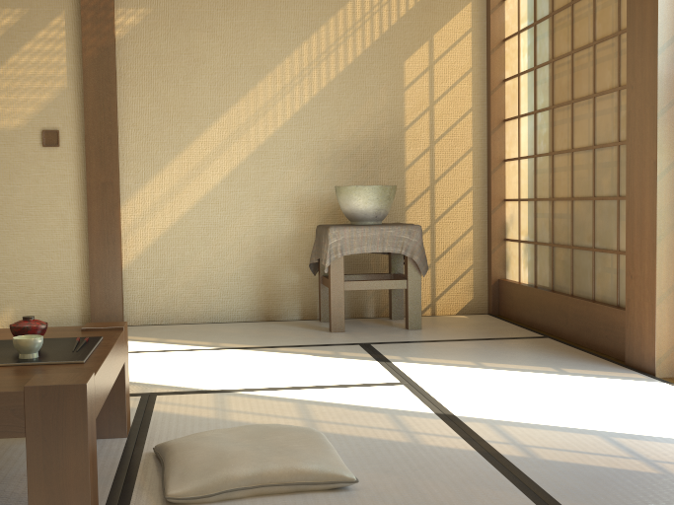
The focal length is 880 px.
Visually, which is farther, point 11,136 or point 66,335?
point 11,136

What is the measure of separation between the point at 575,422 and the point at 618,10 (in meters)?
2.09

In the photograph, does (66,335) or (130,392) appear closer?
(66,335)

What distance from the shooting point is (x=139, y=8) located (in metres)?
5.26

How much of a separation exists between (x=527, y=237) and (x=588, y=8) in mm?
1420

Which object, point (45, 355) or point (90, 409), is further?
point (45, 355)

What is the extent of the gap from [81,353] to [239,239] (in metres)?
3.21

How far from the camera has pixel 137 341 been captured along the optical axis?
4.64 m

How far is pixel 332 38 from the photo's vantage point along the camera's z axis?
5443 millimetres

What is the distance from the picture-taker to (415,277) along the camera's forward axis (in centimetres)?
493

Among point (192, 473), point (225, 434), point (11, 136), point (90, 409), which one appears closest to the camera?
point (90, 409)

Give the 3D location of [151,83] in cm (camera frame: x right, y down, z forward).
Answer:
(-113, -103, 529)

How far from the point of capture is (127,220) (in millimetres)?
5313

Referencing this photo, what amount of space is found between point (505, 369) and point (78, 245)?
9.21 ft

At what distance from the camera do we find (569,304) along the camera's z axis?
14.9 feet

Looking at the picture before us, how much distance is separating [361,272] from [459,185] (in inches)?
32.9

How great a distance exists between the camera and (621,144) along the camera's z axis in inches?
159

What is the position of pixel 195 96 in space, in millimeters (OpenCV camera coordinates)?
(-864, -958, 5334)

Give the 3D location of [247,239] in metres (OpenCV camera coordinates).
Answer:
(-0.56, -0.08, 5.43)

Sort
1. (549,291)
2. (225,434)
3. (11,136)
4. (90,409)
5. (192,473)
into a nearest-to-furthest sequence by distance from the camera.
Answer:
(90,409) < (192,473) < (225,434) < (549,291) < (11,136)

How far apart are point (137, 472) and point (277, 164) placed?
3289mm

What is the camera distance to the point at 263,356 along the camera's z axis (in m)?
4.14

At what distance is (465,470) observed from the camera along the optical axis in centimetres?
235
